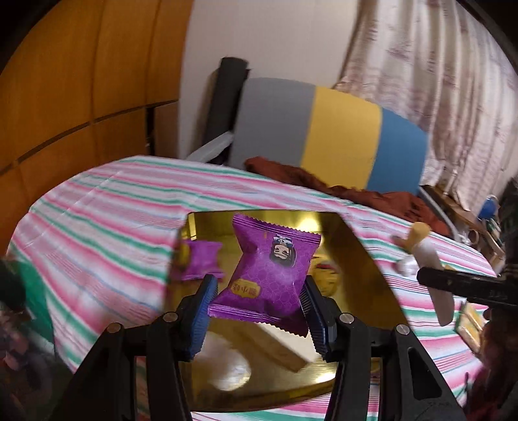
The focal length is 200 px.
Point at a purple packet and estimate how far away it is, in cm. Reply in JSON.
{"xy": [267, 281], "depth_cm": 9.8}
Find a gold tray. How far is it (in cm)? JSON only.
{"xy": [364, 294], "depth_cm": 26.6}
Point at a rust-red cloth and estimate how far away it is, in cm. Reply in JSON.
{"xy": [403, 205], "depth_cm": 59.2}
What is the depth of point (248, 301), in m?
0.10
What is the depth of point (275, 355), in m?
0.18
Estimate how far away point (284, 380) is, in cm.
16.8
